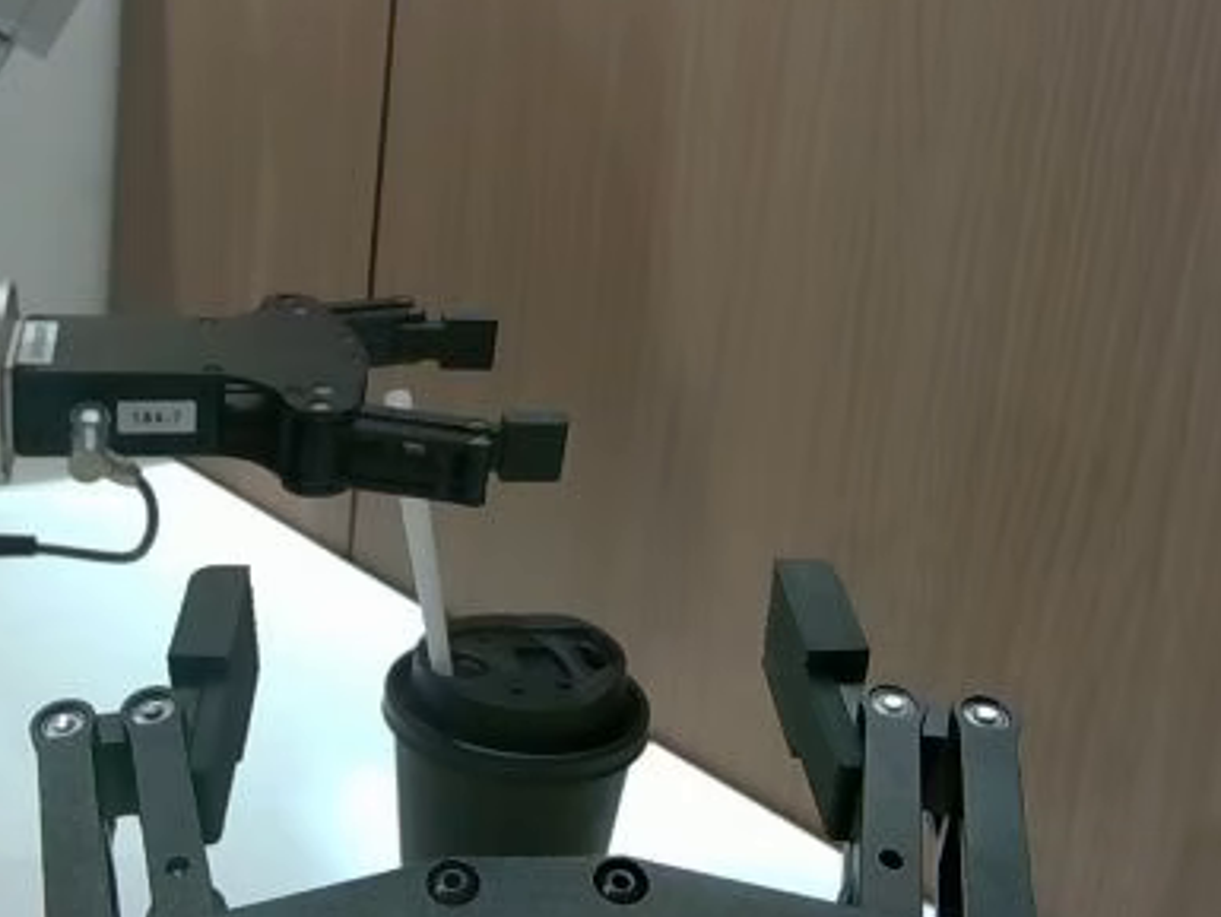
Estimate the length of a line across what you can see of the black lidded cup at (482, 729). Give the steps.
Physical size ≈ 8.4 cm
Edge pixels: (392, 734), (649, 721)
Apparent size = √((649 - 392)² + (734 - 721)²) = 257 px
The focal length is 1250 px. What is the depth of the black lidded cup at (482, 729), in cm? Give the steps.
Depth = focal length · physical size / apparent size = 1250 · 8.4 / 257 = 40.9 cm
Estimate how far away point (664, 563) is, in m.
0.58
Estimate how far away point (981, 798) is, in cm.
14.0
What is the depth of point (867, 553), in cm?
50.0
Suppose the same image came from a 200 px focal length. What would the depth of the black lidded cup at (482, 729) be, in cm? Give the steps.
Depth = focal length · physical size / apparent size = 200 · 8.4 / 257 = 6.5 cm
